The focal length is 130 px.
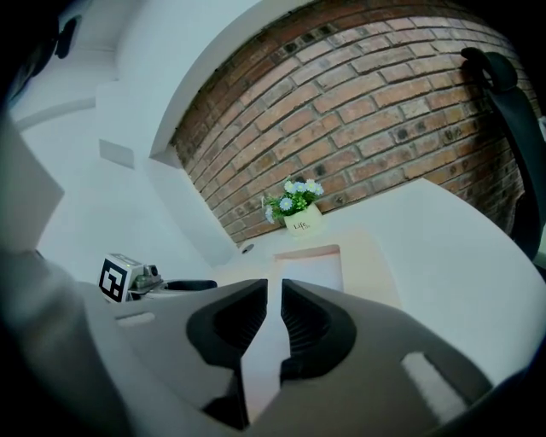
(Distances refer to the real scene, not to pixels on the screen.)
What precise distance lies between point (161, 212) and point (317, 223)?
0.662 meters

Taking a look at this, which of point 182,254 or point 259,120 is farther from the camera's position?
point 182,254

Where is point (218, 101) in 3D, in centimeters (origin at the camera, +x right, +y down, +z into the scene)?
(-22.3, -44.6, 38.1)

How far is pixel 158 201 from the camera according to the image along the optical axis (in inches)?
18.82

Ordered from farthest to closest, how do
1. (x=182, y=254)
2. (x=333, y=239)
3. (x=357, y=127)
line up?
(x=182, y=254)
(x=357, y=127)
(x=333, y=239)

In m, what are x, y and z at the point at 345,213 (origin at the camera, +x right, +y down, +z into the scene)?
(0.218, -0.006, 0.377)

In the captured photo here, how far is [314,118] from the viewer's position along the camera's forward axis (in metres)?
0.325

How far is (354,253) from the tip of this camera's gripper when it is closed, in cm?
13.5

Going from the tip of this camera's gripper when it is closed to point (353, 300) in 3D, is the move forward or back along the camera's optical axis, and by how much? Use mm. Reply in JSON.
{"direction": "back", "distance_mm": 42}

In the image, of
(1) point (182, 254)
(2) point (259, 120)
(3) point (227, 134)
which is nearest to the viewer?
(2) point (259, 120)

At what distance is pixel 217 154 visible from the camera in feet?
1.630

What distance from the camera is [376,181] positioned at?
0.340 metres

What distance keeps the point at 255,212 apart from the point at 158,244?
1.496 ft

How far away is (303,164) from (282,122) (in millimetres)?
152

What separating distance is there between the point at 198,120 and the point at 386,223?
0.766m

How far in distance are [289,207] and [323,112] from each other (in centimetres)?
30.3

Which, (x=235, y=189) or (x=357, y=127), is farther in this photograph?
(x=235, y=189)

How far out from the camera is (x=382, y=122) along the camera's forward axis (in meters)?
0.257

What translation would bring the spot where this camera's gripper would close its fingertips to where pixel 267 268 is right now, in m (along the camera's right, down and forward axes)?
(-0.018, 0.097, 0.248)

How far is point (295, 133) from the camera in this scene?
0.366 metres

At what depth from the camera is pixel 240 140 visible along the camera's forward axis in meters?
0.437

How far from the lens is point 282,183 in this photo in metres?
0.461

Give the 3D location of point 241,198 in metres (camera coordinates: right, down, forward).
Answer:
(-0.156, -0.077, 0.560)

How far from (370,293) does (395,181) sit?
1.285 feet

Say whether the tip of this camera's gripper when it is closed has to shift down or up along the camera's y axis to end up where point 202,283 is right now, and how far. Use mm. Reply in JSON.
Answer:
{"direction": "down", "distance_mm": 74}

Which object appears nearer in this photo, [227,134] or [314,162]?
[314,162]

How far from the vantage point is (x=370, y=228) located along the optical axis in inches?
10.41
